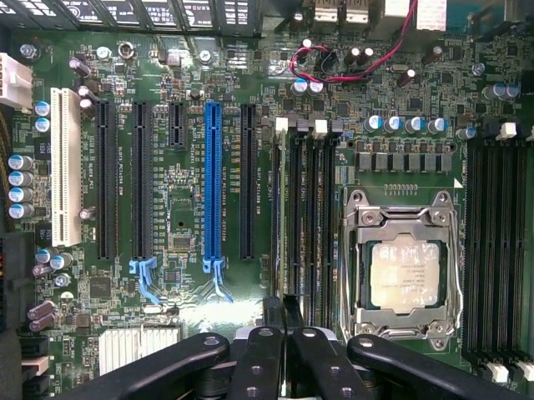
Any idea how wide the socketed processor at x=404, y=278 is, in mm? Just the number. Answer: 44
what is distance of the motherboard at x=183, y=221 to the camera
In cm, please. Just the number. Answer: 20
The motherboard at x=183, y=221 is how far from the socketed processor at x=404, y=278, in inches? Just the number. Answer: 5
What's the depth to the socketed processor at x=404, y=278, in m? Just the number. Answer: 0.20
